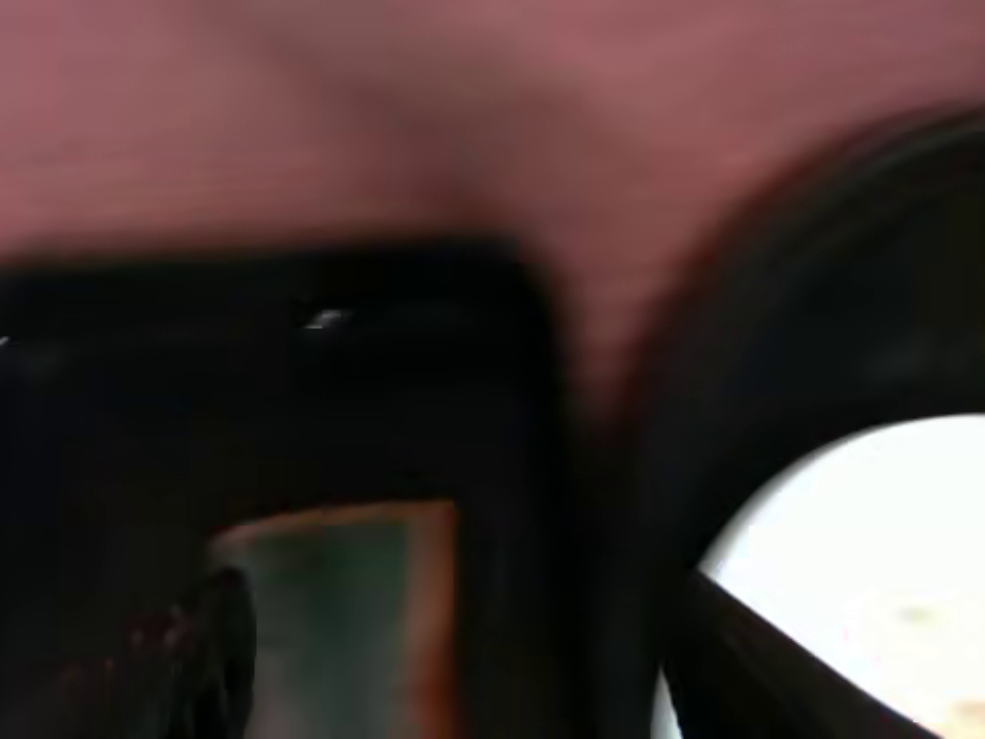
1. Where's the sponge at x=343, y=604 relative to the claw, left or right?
Left
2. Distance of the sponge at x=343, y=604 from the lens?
18.5 cm
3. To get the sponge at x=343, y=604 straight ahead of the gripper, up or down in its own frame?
Down
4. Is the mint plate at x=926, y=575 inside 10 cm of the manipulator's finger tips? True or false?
False
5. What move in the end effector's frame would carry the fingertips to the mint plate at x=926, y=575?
13.5 cm right, then 6.5 cm down, then 7.5 cm forward
